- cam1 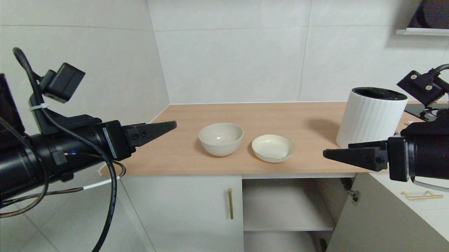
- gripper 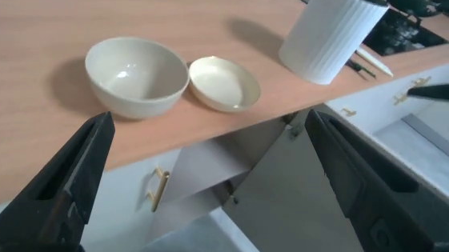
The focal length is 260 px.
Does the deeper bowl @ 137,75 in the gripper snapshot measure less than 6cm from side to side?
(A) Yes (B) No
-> B
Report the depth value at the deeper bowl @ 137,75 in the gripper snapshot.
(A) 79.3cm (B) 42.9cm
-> B
